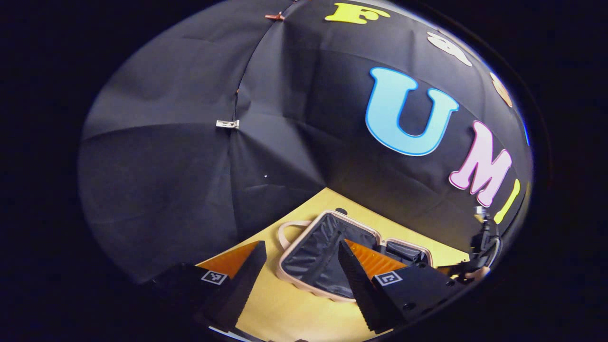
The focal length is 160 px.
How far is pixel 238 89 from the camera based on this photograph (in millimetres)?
421

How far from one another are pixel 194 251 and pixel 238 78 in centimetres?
85.5

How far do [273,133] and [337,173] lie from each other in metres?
0.34

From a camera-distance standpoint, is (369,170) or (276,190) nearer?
(369,170)

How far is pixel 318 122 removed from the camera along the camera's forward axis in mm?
562

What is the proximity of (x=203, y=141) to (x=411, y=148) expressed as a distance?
69.8 cm

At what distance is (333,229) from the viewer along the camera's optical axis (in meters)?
0.44

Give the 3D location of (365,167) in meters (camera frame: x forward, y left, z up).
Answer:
(0.560, -0.242, 0.027)

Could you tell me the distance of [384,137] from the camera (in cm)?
44.2

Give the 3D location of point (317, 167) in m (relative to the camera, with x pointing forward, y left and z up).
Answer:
(0.702, -0.066, 0.034)

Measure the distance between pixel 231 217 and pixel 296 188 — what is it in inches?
14.09

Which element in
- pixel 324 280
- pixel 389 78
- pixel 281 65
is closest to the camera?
pixel 324 280

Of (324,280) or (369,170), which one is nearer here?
(324,280)

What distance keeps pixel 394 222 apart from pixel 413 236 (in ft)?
0.44

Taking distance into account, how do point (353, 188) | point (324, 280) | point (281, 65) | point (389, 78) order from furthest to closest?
point (353, 188), point (281, 65), point (389, 78), point (324, 280)

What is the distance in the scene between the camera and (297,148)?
2.155 ft

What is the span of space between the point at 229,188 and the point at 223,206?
0.10 m

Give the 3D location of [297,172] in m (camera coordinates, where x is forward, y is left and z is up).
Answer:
(0.707, 0.029, 0.009)

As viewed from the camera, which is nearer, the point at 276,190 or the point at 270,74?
the point at 270,74

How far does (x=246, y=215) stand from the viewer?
0.66 m

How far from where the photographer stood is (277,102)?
1.731ft

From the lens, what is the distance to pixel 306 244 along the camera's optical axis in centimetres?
36.2

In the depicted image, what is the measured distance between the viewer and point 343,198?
0.73 meters
